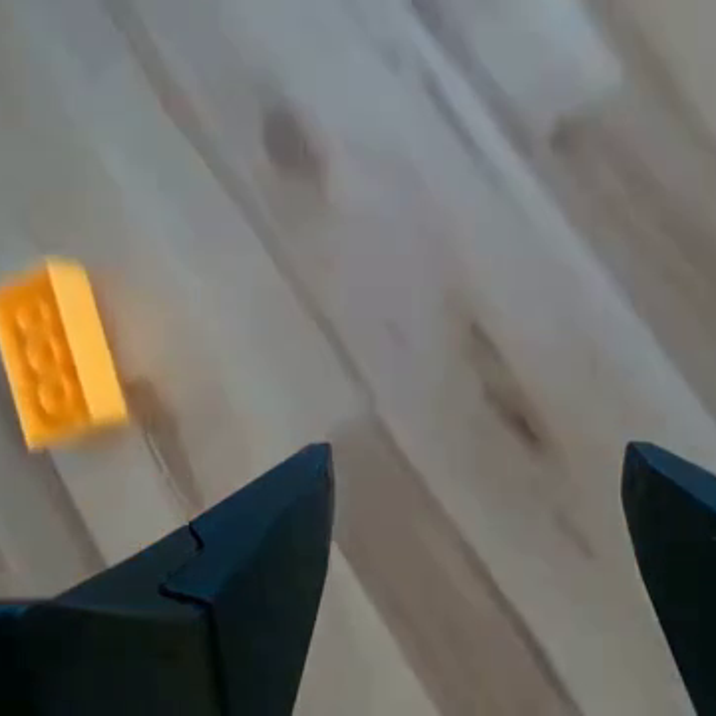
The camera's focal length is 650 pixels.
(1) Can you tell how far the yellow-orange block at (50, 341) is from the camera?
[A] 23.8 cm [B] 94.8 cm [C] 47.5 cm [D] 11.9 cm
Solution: A
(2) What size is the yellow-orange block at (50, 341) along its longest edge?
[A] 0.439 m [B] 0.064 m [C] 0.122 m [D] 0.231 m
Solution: B
